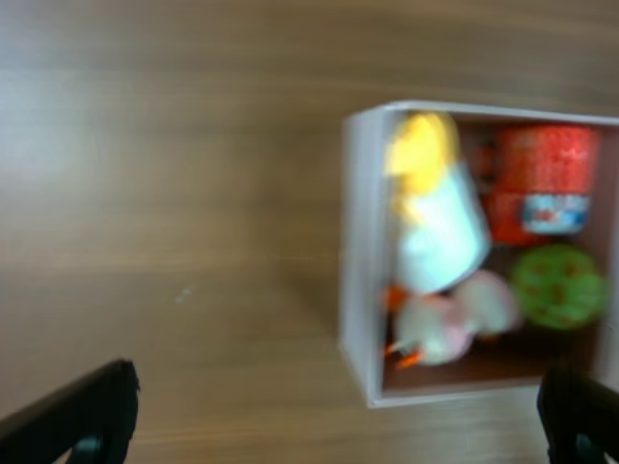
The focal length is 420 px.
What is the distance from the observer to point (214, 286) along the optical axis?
335mm

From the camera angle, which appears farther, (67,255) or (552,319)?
(67,255)

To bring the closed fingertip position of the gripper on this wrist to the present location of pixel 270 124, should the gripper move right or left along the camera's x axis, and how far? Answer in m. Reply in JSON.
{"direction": "left", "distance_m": 0.035}

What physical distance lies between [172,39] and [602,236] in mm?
347

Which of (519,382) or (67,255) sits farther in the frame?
(67,255)

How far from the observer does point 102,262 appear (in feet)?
1.048

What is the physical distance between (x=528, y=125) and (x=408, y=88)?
9.5 cm

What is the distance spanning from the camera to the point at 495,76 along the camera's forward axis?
0.335 m

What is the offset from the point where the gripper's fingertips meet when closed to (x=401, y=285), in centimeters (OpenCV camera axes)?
(6.3, 0.6, 21.3)

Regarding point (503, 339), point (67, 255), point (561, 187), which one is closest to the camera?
point (561, 187)

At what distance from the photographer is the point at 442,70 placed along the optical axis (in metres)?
0.328

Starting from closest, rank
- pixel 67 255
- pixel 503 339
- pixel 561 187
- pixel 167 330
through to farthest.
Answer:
1. pixel 561 187
2. pixel 67 255
3. pixel 167 330
4. pixel 503 339

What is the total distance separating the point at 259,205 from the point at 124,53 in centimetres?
13.9

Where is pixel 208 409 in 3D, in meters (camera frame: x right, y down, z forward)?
(-0.083, 0.148, 0.354)

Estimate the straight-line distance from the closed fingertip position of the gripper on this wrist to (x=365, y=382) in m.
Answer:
0.200

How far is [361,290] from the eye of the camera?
0.291m

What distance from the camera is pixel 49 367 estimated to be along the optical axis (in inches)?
12.95

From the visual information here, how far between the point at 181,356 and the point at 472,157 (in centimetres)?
28.6

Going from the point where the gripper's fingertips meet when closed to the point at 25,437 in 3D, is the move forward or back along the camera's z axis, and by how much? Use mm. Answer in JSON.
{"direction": "back", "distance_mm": 29}

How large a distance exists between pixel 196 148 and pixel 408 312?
0.198 meters

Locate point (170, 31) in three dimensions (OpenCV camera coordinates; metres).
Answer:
(-0.095, -0.139, 0.297)

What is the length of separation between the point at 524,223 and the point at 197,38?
26.9cm

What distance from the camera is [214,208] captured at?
32.4 cm

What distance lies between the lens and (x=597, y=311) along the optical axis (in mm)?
293

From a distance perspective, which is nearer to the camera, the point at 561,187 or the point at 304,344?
the point at 561,187

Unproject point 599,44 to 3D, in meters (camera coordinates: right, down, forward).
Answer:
(0.252, -0.163, 0.343)

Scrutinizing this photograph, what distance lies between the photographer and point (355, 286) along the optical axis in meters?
0.311
